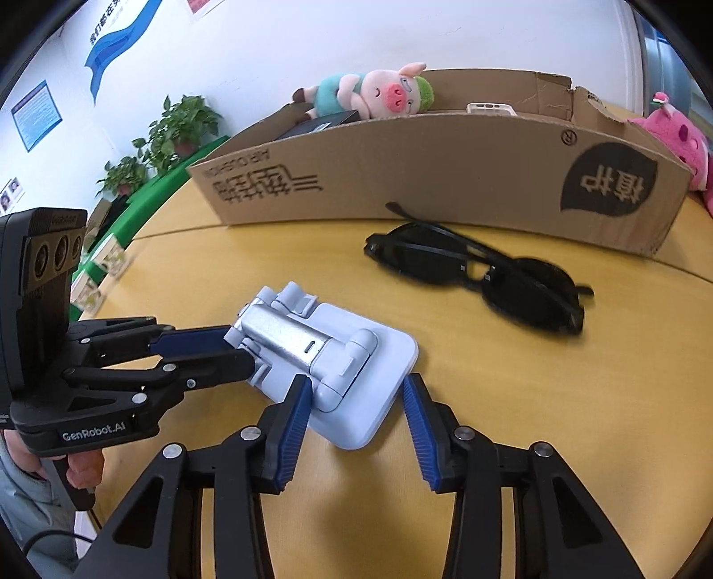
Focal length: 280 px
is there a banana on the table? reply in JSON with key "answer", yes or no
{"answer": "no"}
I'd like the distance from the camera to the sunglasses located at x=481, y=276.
145 mm
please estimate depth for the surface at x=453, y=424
82 mm
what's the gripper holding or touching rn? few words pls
a white folding stand
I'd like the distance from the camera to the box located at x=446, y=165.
140 mm
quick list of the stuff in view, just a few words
cardboard box, plush toys, sunglasses, white folding stand, grippers, plants, wall posters
